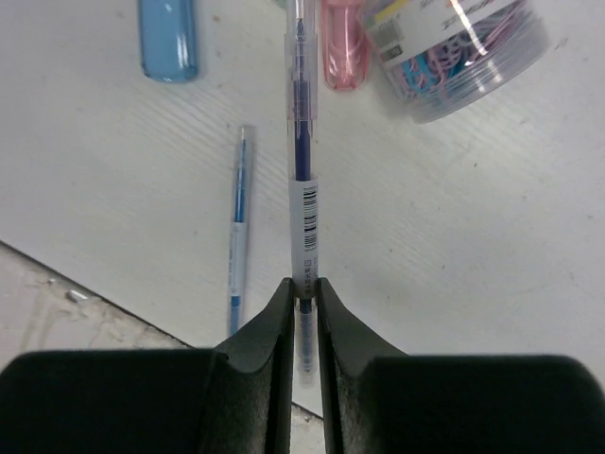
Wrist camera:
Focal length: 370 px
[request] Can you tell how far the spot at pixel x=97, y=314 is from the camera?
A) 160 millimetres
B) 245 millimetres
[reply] B
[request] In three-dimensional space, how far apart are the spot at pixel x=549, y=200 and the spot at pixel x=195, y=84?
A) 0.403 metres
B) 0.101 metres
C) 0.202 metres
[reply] C
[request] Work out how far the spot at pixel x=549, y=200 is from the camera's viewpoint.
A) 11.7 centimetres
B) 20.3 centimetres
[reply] B
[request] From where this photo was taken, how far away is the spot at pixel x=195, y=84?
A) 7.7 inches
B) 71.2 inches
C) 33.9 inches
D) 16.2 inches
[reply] A
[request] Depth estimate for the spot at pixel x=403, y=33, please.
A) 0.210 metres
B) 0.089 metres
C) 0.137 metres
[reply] C
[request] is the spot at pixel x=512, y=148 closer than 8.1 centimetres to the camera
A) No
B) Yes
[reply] A
